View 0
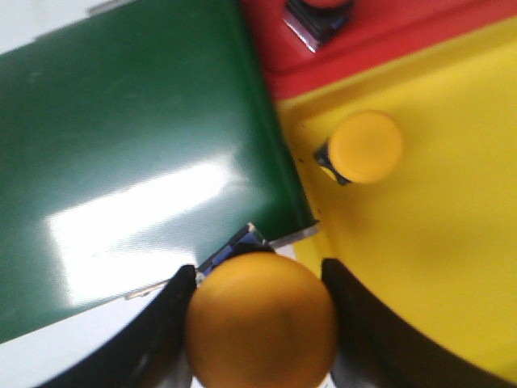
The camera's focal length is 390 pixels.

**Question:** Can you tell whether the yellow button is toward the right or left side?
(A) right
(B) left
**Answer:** (A)

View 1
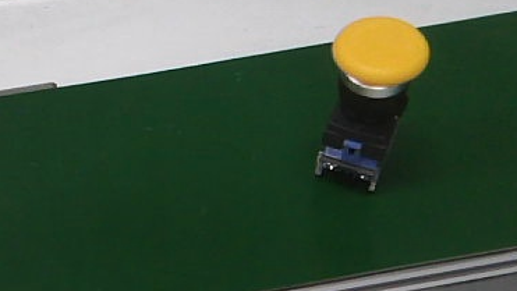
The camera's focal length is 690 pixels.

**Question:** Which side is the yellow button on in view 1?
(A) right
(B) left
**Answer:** (A)

